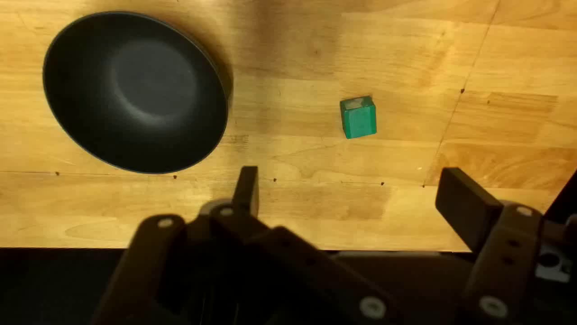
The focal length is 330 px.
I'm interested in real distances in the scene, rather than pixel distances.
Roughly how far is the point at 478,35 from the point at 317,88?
192 millimetres

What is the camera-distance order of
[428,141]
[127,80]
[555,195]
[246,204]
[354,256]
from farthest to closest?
1. [555,195]
2. [428,141]
3. [127,80]
4. [246,204]
5. [354,256]

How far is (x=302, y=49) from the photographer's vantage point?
1.215 ft

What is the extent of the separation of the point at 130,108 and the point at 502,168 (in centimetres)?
52.1

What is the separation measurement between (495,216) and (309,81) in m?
0.299

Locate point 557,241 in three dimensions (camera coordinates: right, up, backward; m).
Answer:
(0.089, -0.028, -0.110)

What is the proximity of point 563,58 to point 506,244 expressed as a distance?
1.426 ft

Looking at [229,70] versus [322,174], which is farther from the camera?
[322,174]

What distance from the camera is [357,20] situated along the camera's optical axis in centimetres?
35.7

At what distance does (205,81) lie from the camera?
369 millimetres

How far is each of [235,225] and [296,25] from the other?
0.300 metres

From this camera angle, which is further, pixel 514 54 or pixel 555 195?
pixel 555 195

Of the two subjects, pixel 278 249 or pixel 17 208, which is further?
pixel 17 208

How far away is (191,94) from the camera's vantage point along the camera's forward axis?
0.383 meters

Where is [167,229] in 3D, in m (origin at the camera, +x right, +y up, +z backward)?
(-0.040, -0.023, -0.105)

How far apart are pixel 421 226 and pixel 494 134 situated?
187mm

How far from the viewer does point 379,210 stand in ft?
1.719

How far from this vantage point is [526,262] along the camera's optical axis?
0.274ft

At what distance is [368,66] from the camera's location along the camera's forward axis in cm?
38.7

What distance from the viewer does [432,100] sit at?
419 mm

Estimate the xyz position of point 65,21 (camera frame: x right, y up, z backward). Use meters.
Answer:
(-0.231, 0.140, -0.337)

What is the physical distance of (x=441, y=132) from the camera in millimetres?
448

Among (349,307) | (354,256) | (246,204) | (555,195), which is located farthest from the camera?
(555,195)
